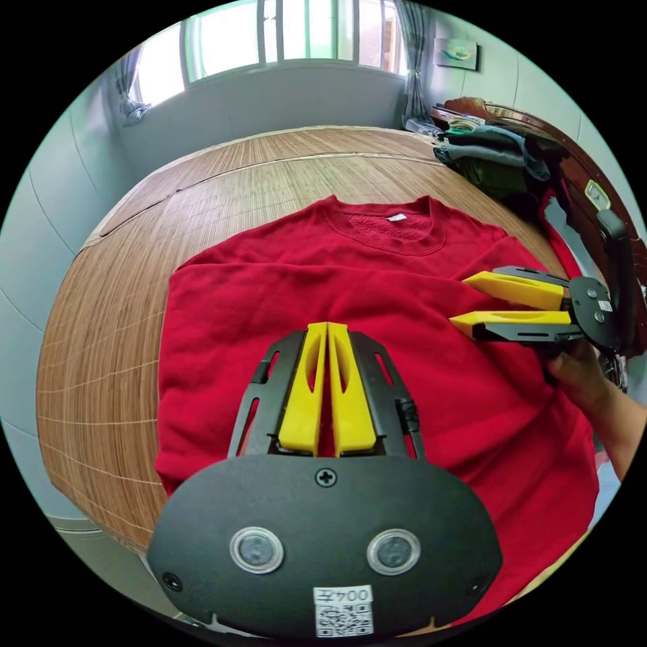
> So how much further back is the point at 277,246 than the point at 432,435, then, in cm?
9.3 cm
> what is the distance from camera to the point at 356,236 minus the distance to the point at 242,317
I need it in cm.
6.5 cm
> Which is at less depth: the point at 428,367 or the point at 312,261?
the point at 428,367
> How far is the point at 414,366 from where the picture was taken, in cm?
17.4 cm
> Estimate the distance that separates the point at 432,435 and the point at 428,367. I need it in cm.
6.6 cm
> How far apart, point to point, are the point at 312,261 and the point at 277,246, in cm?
5.6 cm
